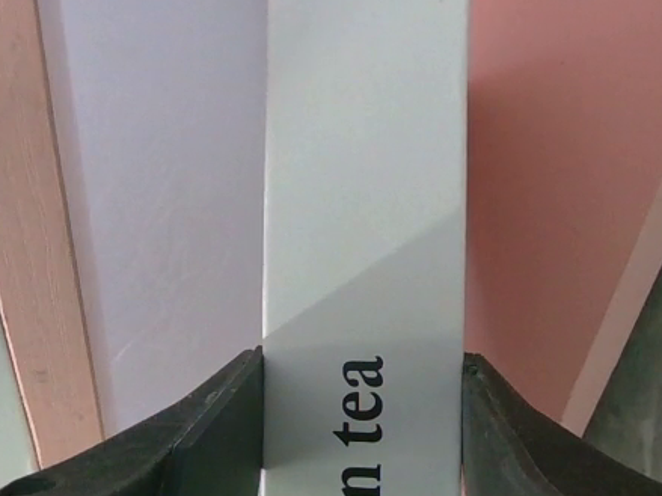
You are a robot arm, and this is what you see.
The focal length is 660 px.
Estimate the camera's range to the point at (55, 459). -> 16.4 centimeters
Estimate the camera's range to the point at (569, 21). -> 20.8 centimeters
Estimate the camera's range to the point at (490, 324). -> 27.3 centimeters
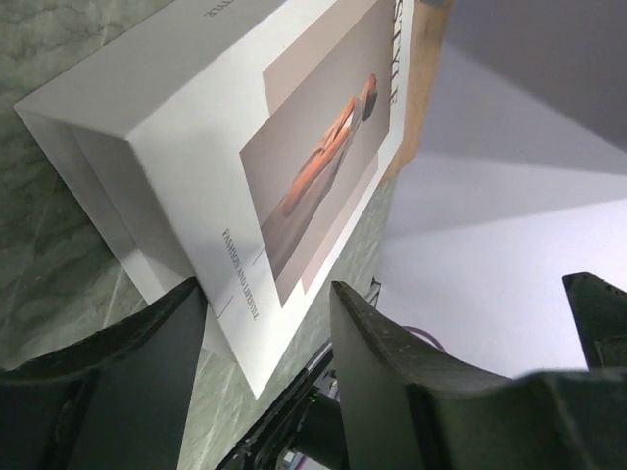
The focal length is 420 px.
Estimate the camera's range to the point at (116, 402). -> 6.7 centimeters
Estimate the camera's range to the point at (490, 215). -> 58.2 centimeters
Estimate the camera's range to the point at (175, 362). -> 10.3 centimeters
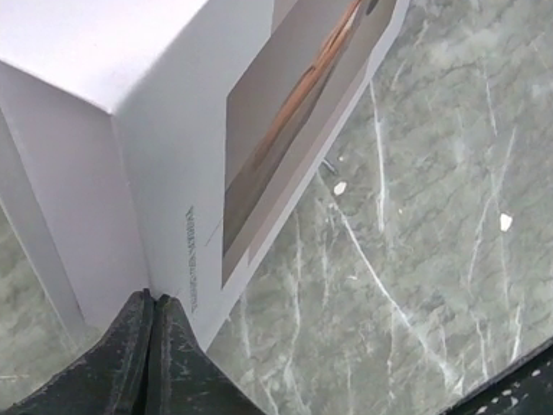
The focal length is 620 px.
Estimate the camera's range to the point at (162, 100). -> 10.2 centimeters
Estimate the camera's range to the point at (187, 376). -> 9.1 centimeters
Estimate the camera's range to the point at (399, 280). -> 34.1 centimeters
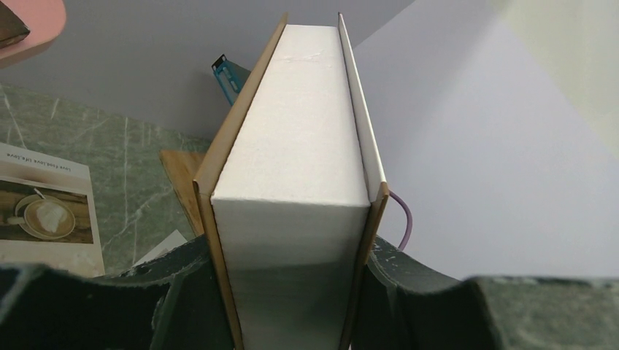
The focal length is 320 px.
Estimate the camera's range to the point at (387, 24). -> 90.8 centimeters
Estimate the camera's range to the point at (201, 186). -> 7.0 centimeters
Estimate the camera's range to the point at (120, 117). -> 76.6 centimeters
